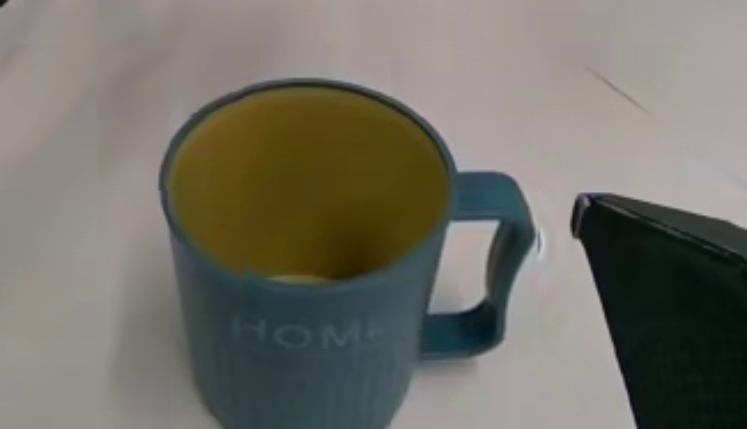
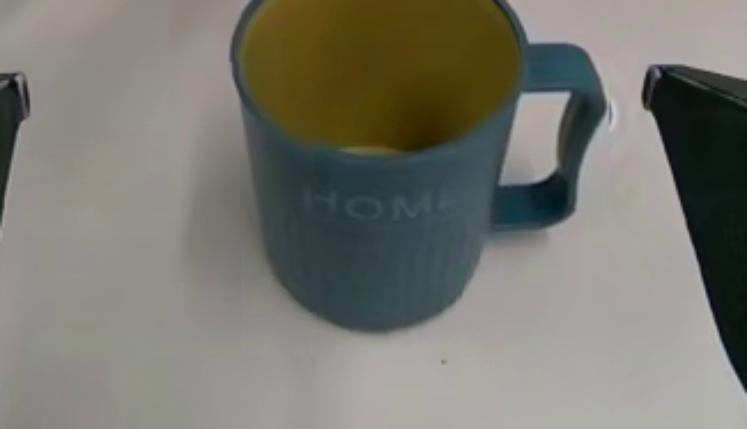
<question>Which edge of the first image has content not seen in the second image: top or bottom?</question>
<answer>Top</answer>
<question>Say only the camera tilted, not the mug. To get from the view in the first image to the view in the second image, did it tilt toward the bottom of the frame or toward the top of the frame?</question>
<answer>Toward the bottom of the frame</answer>
